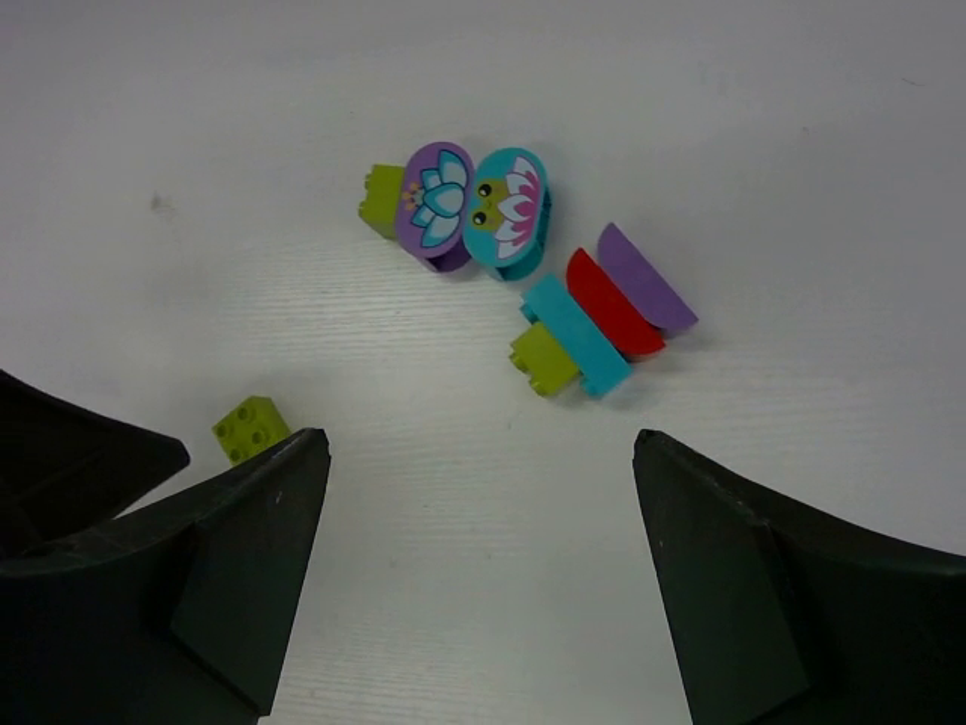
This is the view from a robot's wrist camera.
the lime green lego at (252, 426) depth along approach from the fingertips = 106 millimetres.
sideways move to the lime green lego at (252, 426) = Left 126 millimetres.
